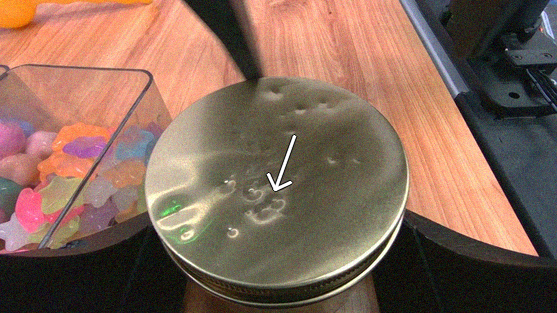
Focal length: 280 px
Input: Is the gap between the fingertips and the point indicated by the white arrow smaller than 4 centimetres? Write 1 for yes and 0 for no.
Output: 0
